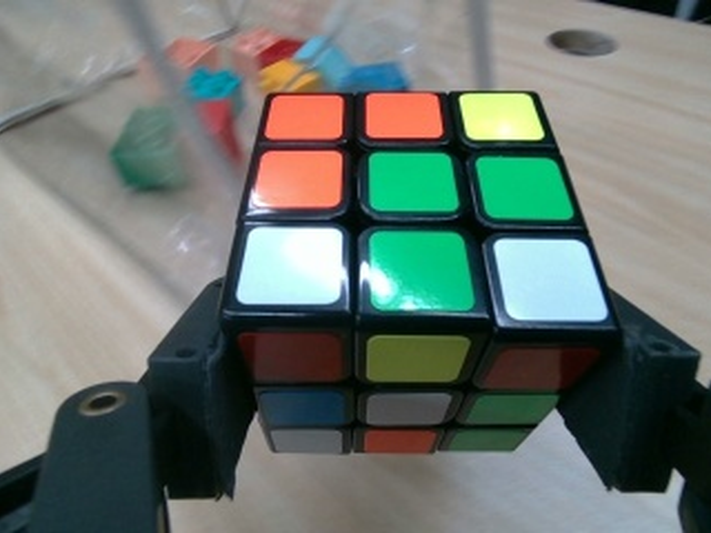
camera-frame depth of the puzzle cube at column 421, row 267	0.073 metres.
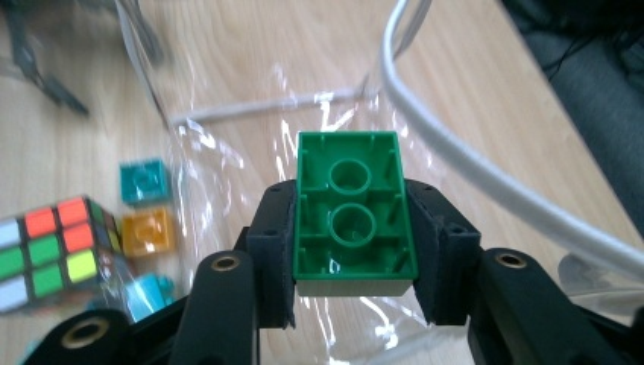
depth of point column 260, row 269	0.071 metres.
